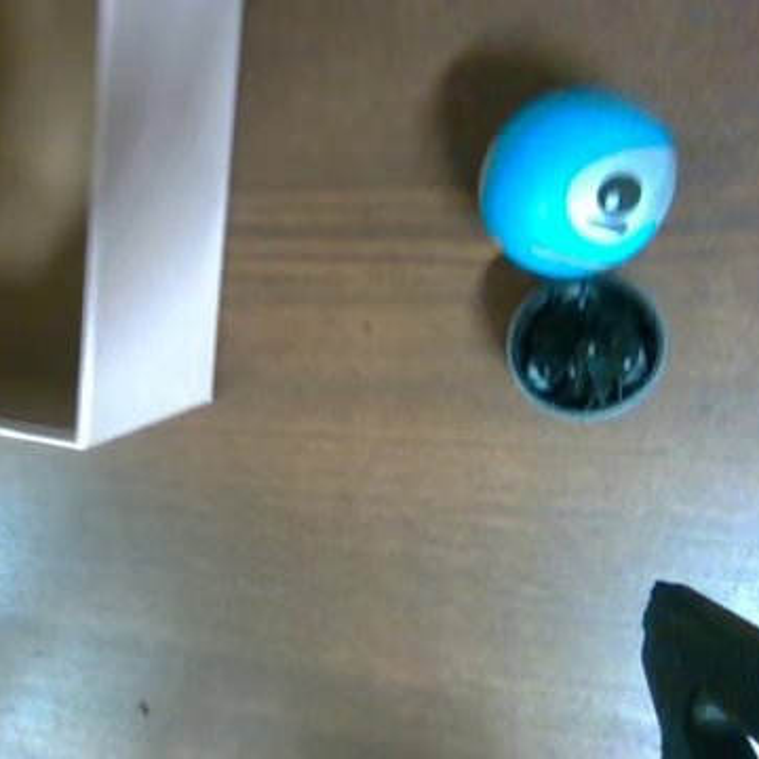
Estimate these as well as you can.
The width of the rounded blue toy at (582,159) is 2 inches.
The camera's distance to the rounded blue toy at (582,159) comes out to 8 inches.
